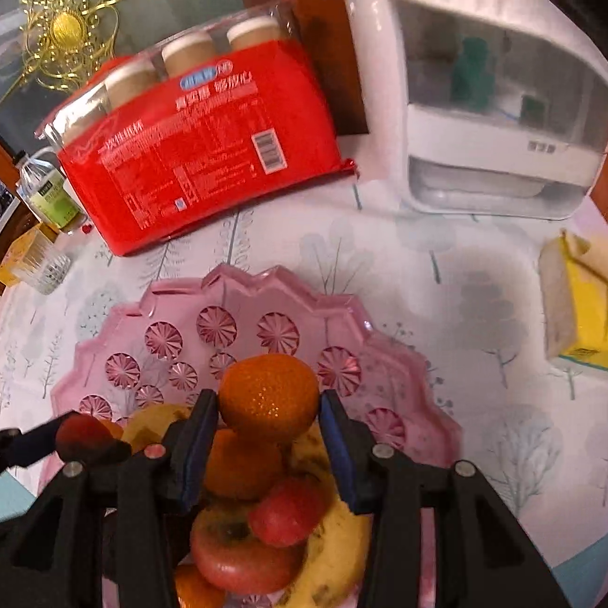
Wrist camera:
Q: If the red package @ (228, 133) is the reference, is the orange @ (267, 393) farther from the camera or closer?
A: closer
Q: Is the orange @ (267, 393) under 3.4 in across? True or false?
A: True
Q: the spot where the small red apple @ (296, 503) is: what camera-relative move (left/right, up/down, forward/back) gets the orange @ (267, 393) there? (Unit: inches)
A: right 0.5, then down 1.9, then back 0.2
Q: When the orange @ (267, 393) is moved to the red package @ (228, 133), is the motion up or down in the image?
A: up
